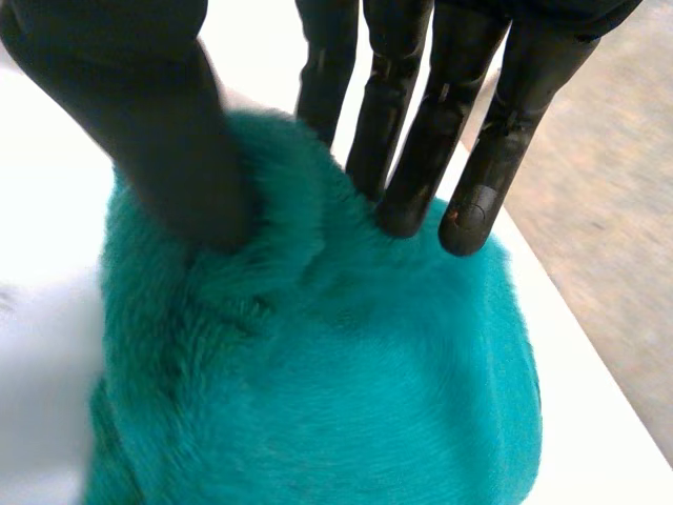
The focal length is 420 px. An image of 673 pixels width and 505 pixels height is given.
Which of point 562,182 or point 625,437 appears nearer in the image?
point 625,437

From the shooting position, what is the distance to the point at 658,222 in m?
0.561

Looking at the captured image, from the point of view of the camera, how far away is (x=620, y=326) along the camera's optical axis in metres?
0.567

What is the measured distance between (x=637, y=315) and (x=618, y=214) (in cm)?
14.7

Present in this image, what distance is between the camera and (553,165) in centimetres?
68.4

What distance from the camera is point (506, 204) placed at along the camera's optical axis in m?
0.734

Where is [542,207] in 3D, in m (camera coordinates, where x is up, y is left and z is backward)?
(0.069, -0.347, -0.684)

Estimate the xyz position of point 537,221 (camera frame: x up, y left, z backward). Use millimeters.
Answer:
(46, -340, -684)

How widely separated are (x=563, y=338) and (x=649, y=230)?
0.199 metres

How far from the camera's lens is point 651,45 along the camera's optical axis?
1.999ft

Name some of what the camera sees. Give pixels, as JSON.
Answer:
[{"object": "towel", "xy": [337, 390]}]

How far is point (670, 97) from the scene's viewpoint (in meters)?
0.580

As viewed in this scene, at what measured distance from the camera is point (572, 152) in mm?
665

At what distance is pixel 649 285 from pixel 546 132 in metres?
0.299

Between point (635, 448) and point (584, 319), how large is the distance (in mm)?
185

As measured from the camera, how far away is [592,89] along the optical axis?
66.0 cm
